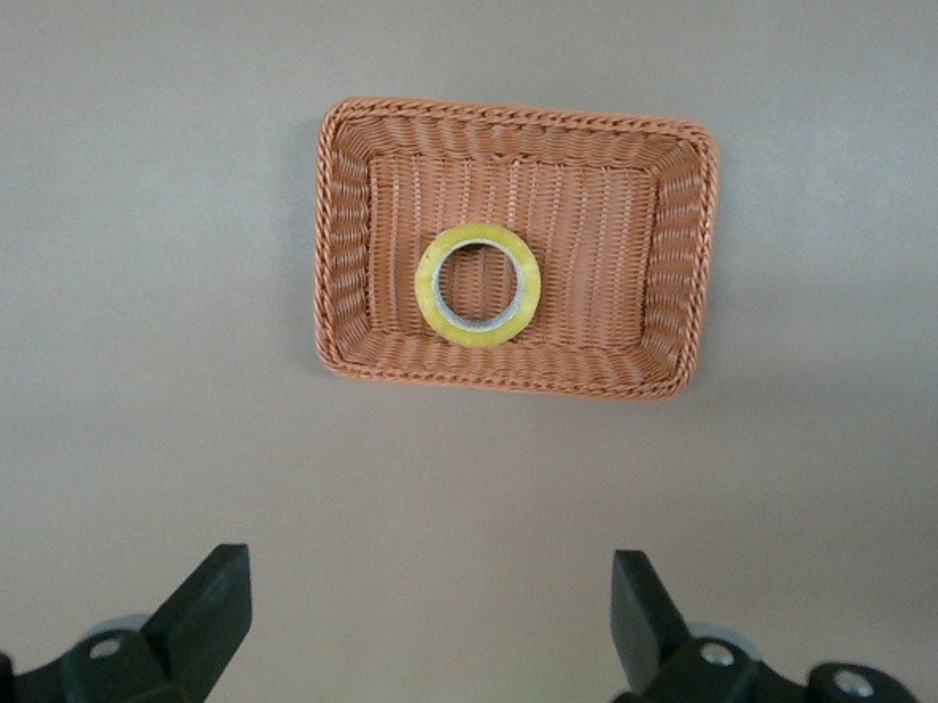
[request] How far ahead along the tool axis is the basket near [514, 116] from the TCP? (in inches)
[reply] 15.1 inches
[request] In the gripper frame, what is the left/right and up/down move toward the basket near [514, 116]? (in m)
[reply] Right by 0.047 meters; up by 0.229 meters
